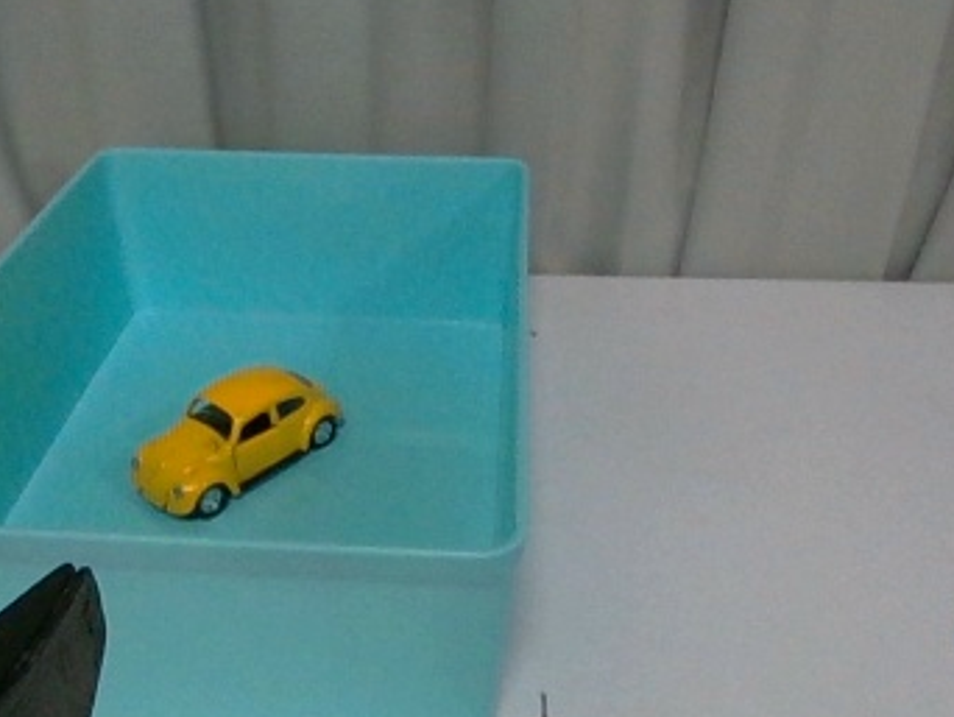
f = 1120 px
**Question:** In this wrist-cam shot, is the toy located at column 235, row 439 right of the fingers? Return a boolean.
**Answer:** false

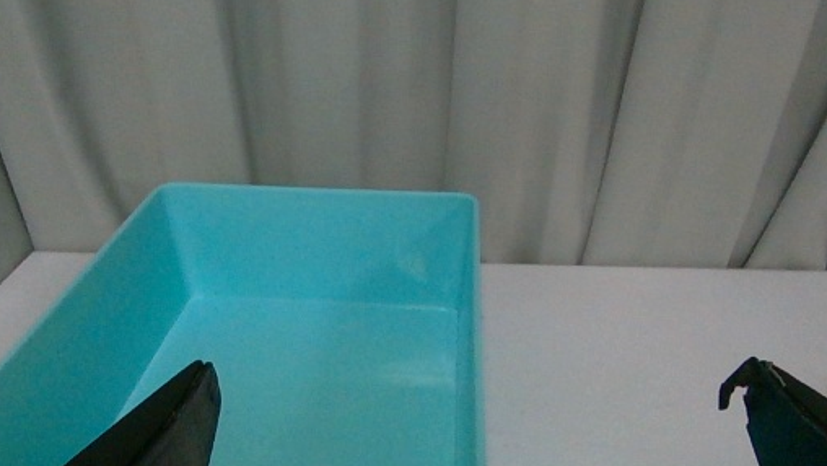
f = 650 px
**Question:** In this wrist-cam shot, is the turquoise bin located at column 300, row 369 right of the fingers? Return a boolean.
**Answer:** false

